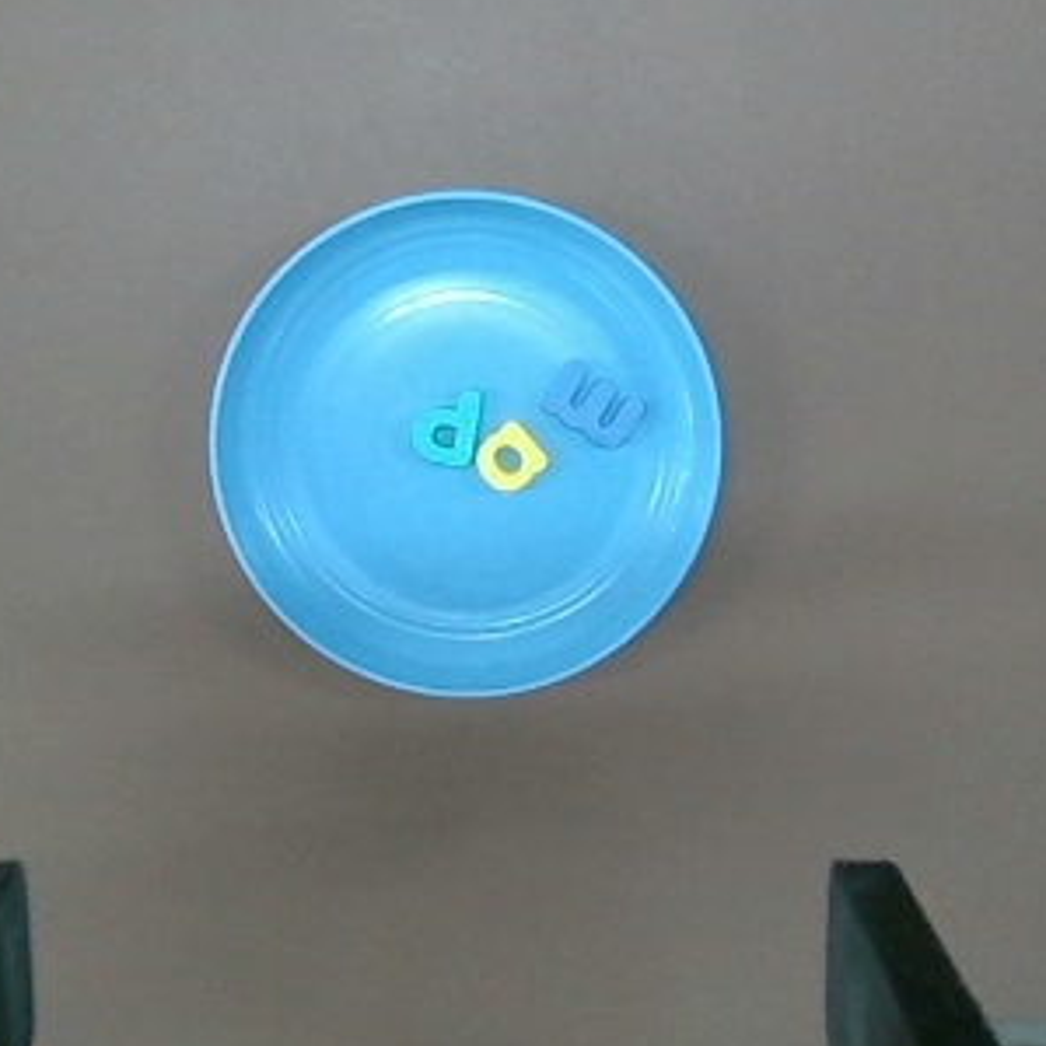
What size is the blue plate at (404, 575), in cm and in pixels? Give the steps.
Real size ≈ 19.8 cm
Opposite edges: (211, 444), (722, 444)
Size in the image = 722 − 211 = 511 px
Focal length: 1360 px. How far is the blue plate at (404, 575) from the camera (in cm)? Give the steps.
Distance = focal length × real size ÷ size in the image = 1360 × 19.8 ÷ 511 = 52.7 cm
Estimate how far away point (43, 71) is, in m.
0.534
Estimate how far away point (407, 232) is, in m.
0.529
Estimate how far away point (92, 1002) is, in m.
0.567
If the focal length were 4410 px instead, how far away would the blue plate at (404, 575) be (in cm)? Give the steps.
Distance = focal length × real size ÷ size in the image = 4410 × 19.8 ÷ 511 = 170.9 cm
